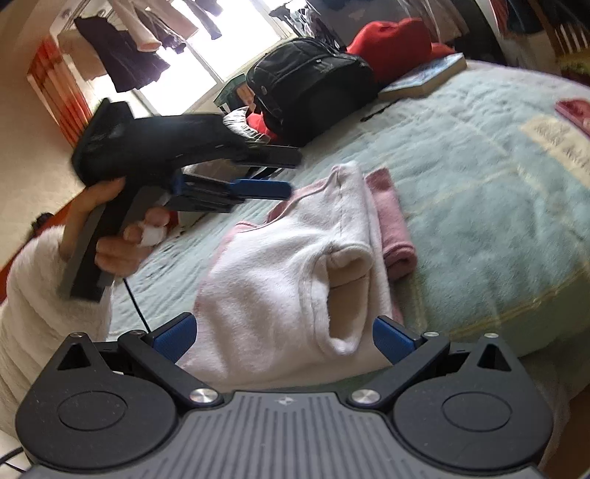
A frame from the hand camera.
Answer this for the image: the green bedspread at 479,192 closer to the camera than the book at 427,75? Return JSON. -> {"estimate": true}
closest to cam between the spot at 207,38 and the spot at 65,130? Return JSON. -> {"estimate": "spot at 65,130"}
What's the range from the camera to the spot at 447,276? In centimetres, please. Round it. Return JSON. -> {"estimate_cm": 19}
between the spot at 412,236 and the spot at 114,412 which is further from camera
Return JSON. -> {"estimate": "spot at 412,236"}
